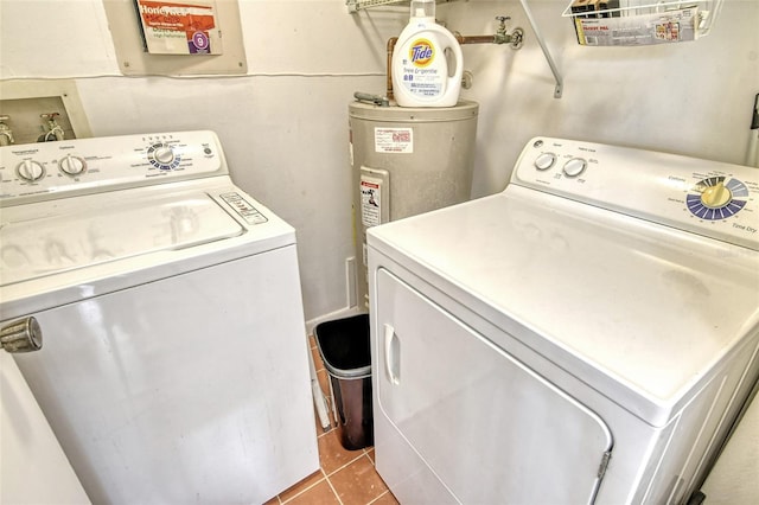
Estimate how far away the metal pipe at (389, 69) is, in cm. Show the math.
Opposite edges: (392, 37), (388, 100)
True span ≈ 27.2 cm
Span in pixels = √((392 - 388)² + (100 - 37)²) = 63 px
Focal length ≈ 390 px
Distance from the camera = focal length × true span / span in pixels = 390 × 27.2 / 63 = 168.4 cm
